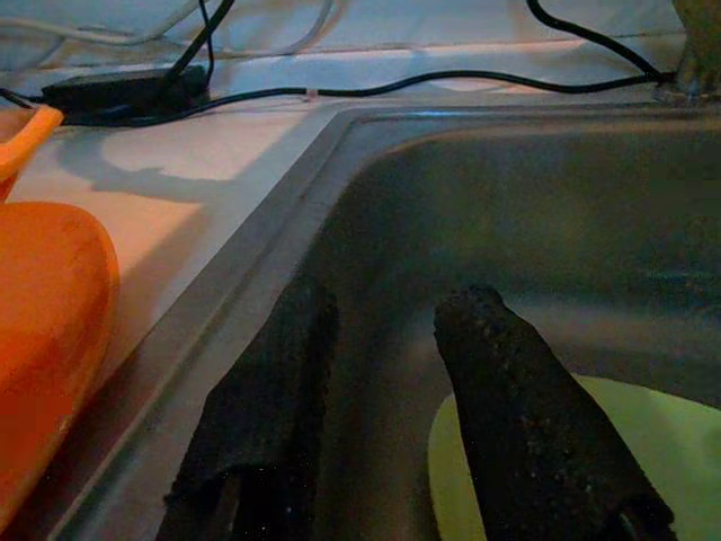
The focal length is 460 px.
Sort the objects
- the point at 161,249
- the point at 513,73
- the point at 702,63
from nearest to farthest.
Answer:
1. the point at 161,249
2. the point at 702,63
3. the point at 513,73

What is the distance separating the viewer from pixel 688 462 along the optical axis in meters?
0.264

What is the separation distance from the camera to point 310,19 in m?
0.383

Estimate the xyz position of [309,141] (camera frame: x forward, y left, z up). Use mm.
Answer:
(311, 36, 85)

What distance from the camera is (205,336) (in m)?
0.139

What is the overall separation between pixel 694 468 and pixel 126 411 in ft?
1.002

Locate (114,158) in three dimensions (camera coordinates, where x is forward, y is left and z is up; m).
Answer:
(0.313, 0.172, 0.074)

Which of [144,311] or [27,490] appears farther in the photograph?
[144,311]

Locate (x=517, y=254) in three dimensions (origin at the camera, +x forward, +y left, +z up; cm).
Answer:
(34.8, -12.1, 0.8)

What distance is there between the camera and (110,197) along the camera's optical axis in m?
0.250

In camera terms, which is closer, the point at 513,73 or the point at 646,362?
the point at 646,362

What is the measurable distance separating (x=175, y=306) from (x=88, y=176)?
0.186 metres

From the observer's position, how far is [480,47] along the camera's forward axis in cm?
37.1

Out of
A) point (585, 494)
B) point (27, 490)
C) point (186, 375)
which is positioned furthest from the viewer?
point (186, 375)

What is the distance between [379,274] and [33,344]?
0.203m

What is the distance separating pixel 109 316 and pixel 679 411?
1.093 ft

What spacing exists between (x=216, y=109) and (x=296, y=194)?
0.214 m

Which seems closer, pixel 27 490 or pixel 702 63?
pixel 27 490

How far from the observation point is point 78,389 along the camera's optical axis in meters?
0.108

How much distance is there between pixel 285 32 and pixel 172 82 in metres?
0.107

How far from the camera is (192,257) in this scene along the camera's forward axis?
186mm

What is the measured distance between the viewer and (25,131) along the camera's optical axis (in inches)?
4.30

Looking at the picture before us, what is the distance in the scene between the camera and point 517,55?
36.5 centimetres
